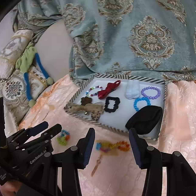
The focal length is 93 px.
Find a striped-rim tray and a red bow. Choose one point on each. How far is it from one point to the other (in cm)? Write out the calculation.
Striped-rim tray: pixel (117, 130), depth ≈ 22.1 cm
Red bow: pixel (108, 89), depth ≈ 35.1 cm
Offset in the image plane ≈ 12.4 cm
Depth offset = 35.1 − 22.1 = 13.0 cm
Total distance = √(offset in the image plane² + depth offset²) = √(12.4² + 13.0²) = 18.0 cm
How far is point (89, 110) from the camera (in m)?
0.29
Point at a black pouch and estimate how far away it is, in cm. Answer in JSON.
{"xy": [144, 119], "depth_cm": 21.1}
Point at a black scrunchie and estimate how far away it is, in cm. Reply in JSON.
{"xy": [111, 104], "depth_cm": 32.3}
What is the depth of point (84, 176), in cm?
17.7
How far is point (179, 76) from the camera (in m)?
0.29
